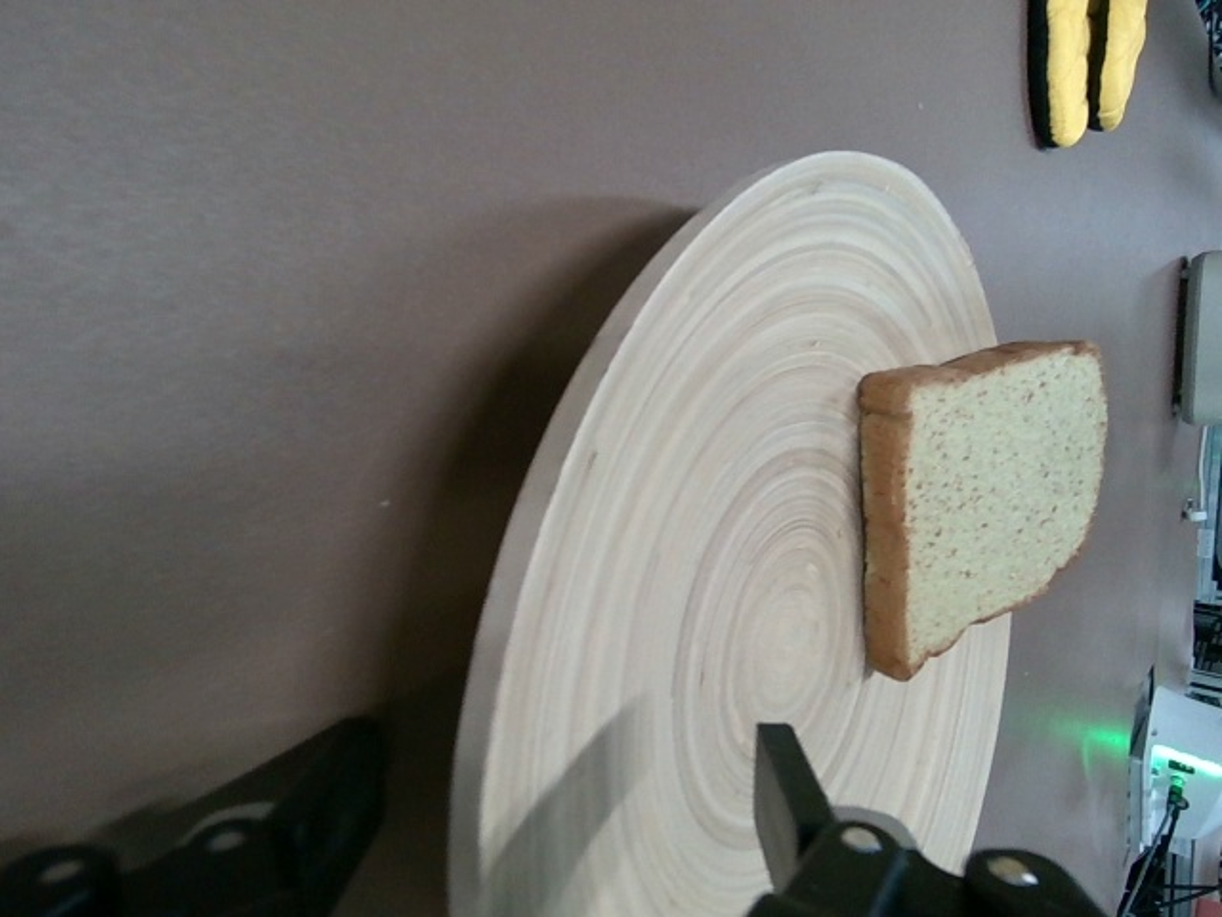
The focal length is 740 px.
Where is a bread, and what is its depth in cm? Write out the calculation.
Location: (993, 497)
Endpoints: (980, 349), (988, 620)
Span in pixels = √((988 − 980)² + (620 − 349)²) = 271 px
Actual span ≈ 10.9 cm
Depth = focal length × actual span / span in pixels = 740 × 10.9 / 271 = 29.8 cm
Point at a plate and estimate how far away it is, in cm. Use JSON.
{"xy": [707, 574], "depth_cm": 20.3}
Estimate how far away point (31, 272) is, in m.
0.103
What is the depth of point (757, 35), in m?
0.230
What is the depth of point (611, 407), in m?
0.134
